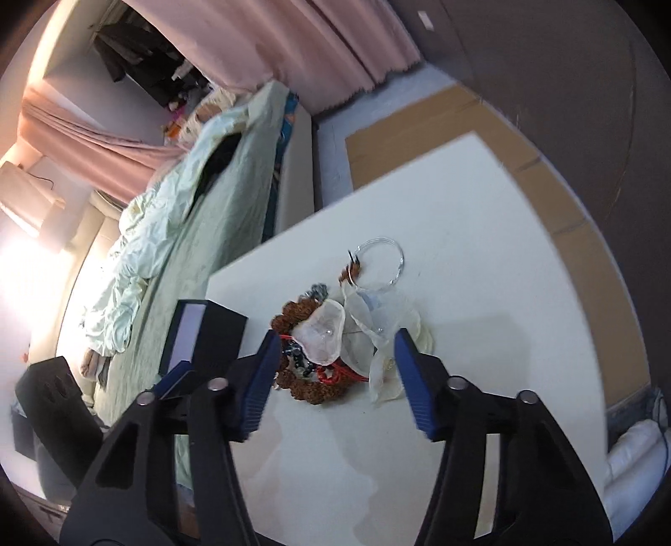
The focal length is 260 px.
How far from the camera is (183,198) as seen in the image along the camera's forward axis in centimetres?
70.6

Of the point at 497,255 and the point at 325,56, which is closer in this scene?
the point at 497,255

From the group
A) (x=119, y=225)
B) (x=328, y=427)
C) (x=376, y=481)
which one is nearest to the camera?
(x=376, y=481)

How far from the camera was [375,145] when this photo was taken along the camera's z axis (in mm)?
1081

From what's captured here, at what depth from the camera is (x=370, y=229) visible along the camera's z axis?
9.87 inches

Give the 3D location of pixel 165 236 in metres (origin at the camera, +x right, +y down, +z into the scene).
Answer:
(-0.559, -0.107, 0.706)

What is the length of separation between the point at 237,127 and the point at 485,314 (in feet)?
2.94

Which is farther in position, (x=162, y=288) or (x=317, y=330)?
(x=162, y=288)

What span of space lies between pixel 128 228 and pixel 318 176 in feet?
4.10

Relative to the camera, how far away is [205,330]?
10.08 inches

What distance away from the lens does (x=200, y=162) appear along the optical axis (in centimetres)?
70.2

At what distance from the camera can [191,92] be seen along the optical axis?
1805 mm

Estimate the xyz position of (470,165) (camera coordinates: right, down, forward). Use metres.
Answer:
(0.127, -0.098, 0.205)

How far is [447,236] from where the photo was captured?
0.643ft

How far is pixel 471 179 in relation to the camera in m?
0.20

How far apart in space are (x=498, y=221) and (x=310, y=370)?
0.640 ft

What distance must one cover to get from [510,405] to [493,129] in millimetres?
1024

